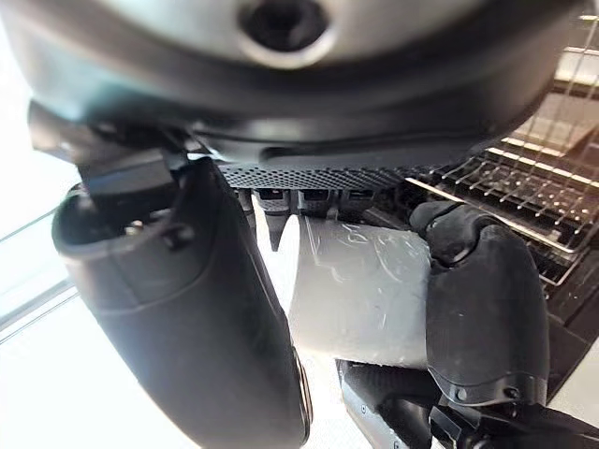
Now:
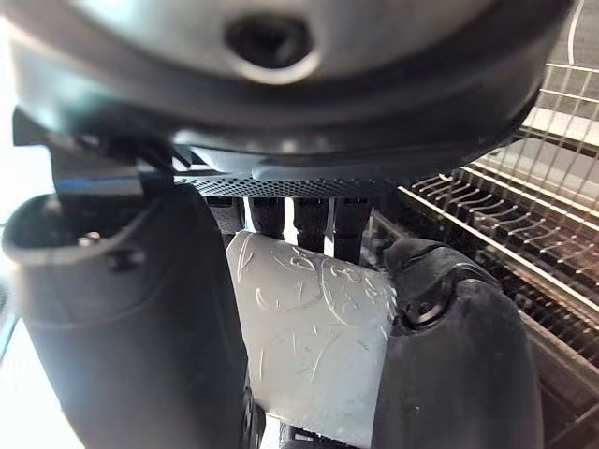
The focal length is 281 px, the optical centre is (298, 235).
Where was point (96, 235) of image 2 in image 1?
moved
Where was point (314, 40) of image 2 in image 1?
moved
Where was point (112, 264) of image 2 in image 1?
moved
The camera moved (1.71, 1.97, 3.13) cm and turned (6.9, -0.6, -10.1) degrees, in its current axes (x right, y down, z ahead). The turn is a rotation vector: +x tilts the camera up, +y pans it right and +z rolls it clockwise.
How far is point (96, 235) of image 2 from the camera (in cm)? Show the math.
Same point in image 1: it moved, so can't triangulate
Estimated depth ≈ 5.0 cm
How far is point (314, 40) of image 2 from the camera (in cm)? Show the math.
Same point in image 1: it moved, so can't triangulate
Estimated depth ≈ 4.2 cm
